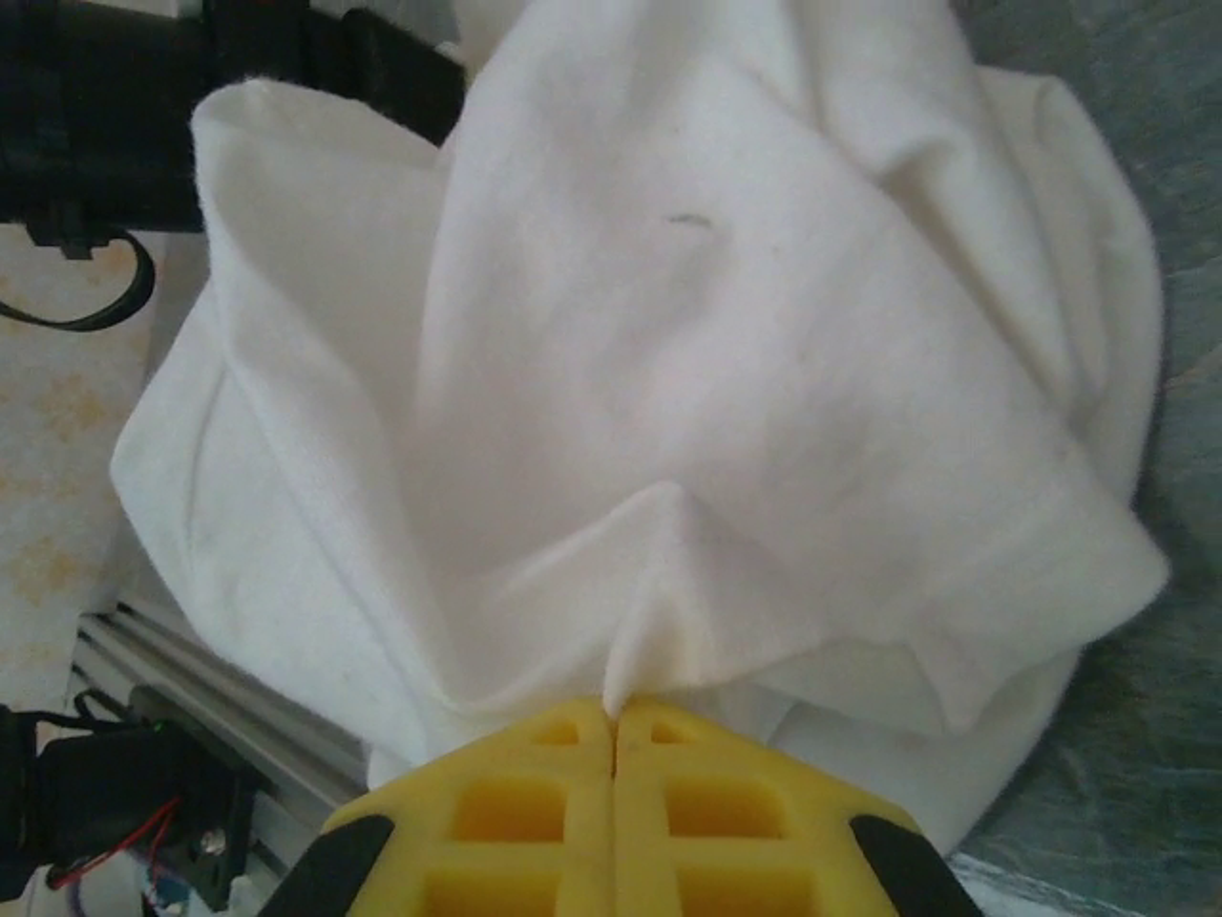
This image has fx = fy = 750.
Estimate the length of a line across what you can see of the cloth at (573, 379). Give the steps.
Actual span ≈ 19.2 cm
Endpoints: (181, 332), (1138, 448)
Span in the image = √((1138 − 181)² + (448 − 332)²) = 964 px
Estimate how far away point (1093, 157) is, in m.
0.138
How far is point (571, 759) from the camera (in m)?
0.074
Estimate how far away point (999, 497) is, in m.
0.107
